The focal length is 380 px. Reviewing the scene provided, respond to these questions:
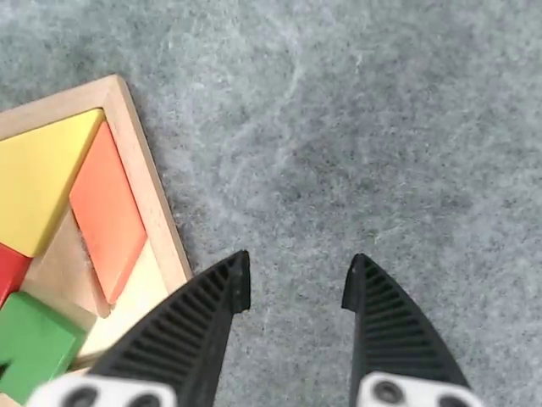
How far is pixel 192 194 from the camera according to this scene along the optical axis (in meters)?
0.171

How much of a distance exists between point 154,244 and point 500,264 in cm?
15.1

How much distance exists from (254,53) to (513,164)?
0.121 meters

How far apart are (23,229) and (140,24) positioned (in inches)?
4.02

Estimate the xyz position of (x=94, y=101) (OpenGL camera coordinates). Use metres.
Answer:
(-0.072, 0.041, -0.162)

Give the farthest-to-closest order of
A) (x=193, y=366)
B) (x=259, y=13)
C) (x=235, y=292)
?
(x=259, y=13) → (x=235, y=292) → (x=193, y=366)

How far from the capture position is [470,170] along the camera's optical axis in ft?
0.547

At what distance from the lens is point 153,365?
0.265ft

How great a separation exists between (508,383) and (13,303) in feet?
0.742

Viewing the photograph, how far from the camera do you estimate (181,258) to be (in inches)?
6.61

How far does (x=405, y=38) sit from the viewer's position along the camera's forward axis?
162 millimetres

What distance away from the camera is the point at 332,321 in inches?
6.83

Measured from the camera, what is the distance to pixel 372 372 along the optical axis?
8.4cm

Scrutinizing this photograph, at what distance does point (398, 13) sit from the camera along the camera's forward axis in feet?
0.529

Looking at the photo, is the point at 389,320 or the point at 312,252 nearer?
the point at 389,320

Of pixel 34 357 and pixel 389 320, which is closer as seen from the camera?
pixel 389 320

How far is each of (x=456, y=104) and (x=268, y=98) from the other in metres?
0.080

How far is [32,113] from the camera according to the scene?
16.3 cm

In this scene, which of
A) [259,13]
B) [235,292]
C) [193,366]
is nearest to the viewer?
[193,366]

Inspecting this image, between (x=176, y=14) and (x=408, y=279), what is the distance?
0.153 meters

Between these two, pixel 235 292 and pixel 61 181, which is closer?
pixel 235 292

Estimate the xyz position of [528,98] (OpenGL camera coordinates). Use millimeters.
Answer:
(111, 43, -163)

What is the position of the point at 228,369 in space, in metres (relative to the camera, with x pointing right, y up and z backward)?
(-0.018, -0.078, -0.177)
